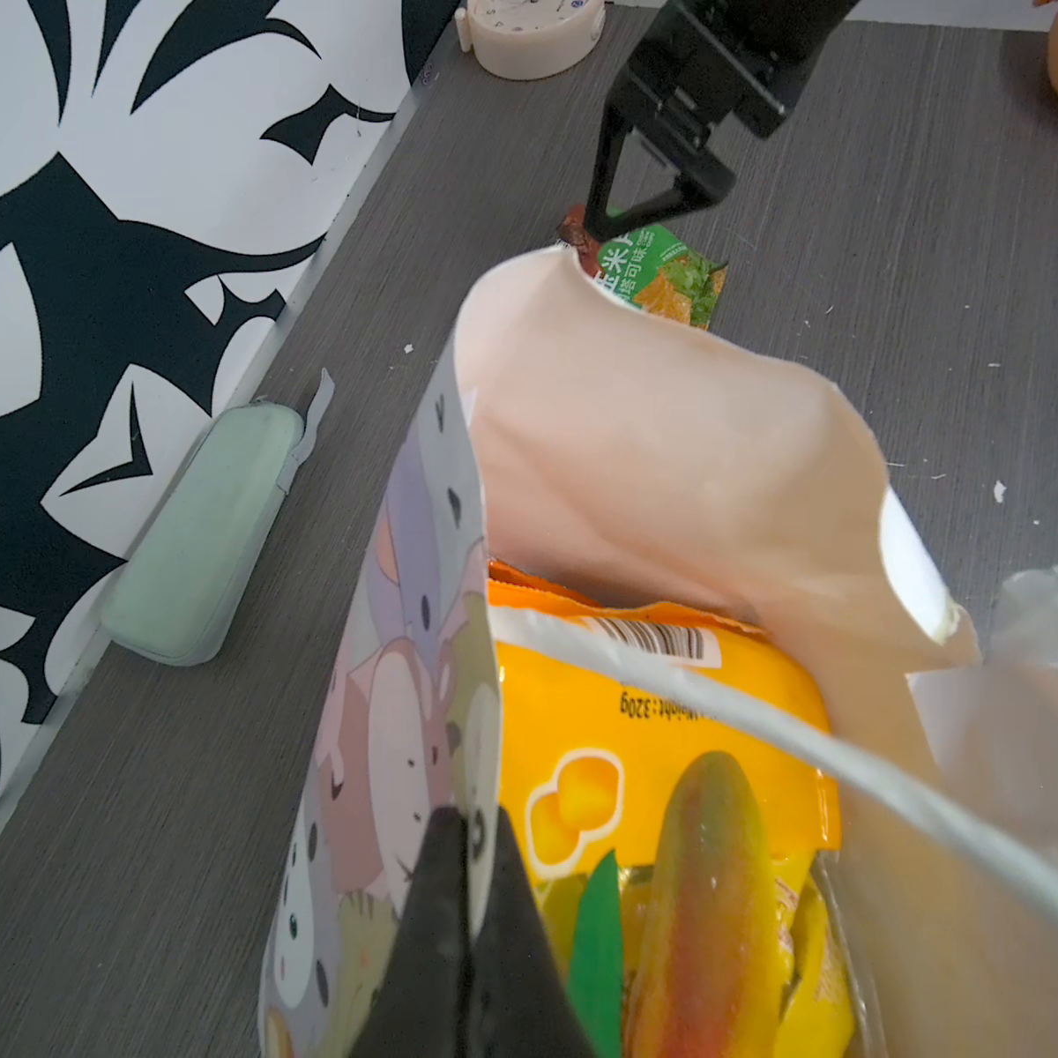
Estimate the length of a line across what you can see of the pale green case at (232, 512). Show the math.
True size ~ 7.3 cm
Endpoints: (174, 485), (269, 530)
Apparent size = sqrt((269 - 174)**2 + (530 - 485)**2) = 105 px
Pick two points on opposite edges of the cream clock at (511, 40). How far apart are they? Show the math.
True size ~ 13.0 cm
Endpoints: (459, 40), (598, 40)
Apparent size = 598 - 459 = 139 px
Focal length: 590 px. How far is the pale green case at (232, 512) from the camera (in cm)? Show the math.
Depth = focal length * true size / apparent size = 590 * 7.3 / 105 = 41.0 cm
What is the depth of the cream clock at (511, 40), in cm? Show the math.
Depth = focal length * true size / apparent size = 590 * 13.0 / 139 = 55.2 cm
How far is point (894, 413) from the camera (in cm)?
37.0
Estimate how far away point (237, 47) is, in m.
0.421
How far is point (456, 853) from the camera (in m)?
0.081
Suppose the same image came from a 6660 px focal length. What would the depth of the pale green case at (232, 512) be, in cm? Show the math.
Depth = focal length * true size / apparent size = 6660 * 7.3 / 105 = 463.0 cm
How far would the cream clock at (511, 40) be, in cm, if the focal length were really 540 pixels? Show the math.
Depth = focal length * true size / apparent size = 540 * 13.0 / 139 = 50.5 cm
